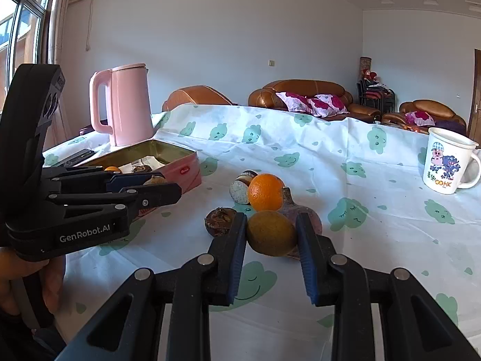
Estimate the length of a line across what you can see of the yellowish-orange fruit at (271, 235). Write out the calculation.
Real size: about 2.4 cm
Opposite edges: (268, 255), (276, 211)
Apparent size = sqrt((276 - 268)^2 + (255 - 211)^2) = 45 px
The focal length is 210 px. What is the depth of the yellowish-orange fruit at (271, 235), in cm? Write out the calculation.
Distance from the camera = focal length * real size / apparent size = 210 * 2.4 / 45 = 11.2 cm
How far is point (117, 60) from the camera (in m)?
1.710
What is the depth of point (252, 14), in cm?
245.6
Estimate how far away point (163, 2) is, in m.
1.740
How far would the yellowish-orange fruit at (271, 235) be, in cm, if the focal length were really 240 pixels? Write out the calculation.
Distance from the camera = focal length * real size / apparent size = 240 * 2.4 / 45 = 12.8 cm
